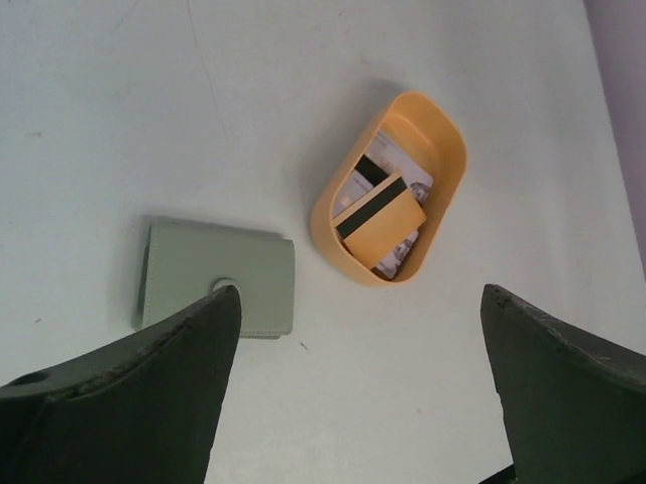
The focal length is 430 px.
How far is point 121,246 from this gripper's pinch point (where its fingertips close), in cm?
21.5

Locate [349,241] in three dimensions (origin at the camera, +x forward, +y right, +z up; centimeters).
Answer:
(36.3, 2.3, 0.0)

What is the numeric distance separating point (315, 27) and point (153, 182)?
0.220m

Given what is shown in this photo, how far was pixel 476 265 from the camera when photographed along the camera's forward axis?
0.464 meters

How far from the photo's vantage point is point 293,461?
333mm

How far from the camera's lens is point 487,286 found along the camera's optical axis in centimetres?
14.8

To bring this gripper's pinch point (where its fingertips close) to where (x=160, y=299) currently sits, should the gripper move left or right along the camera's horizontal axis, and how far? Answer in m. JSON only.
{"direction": "left", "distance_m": 0.117}

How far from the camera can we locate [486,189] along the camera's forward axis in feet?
1.622

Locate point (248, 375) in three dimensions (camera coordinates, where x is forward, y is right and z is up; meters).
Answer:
(0.329, -0.054, -0.100)

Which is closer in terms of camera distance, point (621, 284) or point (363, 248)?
point (363, 248)

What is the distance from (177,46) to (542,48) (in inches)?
20.84

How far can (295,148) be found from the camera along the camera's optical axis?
1.255ft

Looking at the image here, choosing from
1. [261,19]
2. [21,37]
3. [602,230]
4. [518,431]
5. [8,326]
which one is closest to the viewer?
[518,431]

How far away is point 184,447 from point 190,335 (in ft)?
0.086

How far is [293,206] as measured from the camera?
37.1cm

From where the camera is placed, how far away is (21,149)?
289 mm

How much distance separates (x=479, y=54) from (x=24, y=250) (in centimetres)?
51.9

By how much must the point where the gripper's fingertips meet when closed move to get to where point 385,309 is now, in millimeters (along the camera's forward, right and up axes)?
(248, 45, -44)

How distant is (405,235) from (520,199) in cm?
22.4

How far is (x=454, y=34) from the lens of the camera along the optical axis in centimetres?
51.9

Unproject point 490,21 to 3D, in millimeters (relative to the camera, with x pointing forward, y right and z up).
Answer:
(560, 224, 296)

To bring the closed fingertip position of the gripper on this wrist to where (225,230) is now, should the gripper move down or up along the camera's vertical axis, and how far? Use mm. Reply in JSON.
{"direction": "up", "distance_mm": 27}

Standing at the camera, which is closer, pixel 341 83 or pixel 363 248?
pixel 363 248

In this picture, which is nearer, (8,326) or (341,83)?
(8,326)

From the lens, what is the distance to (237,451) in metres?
0.316

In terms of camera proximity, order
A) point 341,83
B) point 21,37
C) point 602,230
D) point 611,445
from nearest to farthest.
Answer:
point 611,445, point 21,37, point 341,83, point 602,230

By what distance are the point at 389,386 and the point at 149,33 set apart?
1.141 feet
